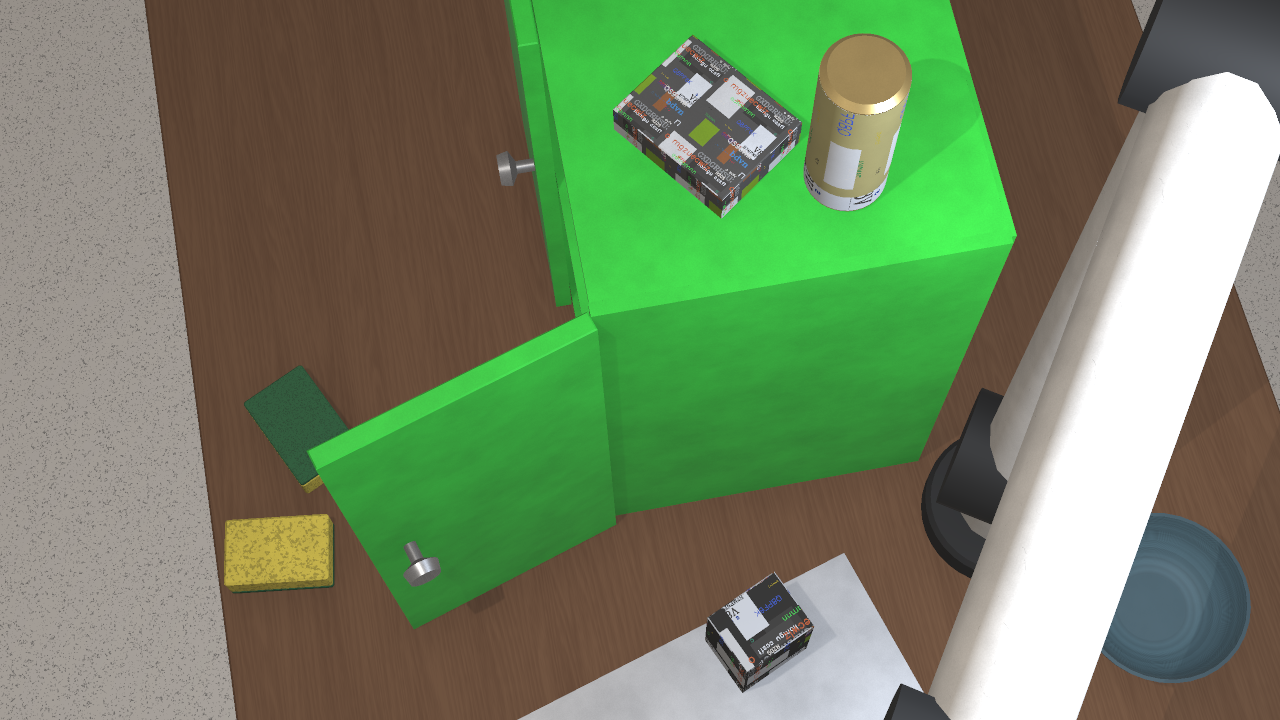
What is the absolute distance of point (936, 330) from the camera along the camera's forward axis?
123.9 cm

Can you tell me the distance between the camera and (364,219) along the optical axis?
1627 millimetres

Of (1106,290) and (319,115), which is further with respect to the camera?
(319,115)

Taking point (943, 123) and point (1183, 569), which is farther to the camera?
point (1183, 569)

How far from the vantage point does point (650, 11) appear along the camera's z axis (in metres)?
1.181

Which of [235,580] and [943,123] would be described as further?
[235,580]

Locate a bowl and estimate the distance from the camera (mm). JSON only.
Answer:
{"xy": [1179, 604], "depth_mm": 1485}

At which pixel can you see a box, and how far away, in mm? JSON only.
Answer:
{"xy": [758, 632], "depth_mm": 1396}

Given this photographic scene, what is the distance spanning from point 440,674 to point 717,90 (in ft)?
1.958

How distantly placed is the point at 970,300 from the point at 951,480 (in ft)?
0.740

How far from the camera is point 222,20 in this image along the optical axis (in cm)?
170.5

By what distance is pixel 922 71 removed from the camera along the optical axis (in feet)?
3.811

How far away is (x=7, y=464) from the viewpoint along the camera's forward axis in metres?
2.284

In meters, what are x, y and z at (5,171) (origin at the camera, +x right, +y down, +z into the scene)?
(-0.871, -0.259, 2.435)

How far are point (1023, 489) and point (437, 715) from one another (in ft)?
2.238

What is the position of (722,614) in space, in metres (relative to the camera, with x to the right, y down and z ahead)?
(0.065, 0.201, 1.401)

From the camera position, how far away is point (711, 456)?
1416mm

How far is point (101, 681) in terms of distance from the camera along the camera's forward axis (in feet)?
7.158

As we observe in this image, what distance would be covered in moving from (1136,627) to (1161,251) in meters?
0.621
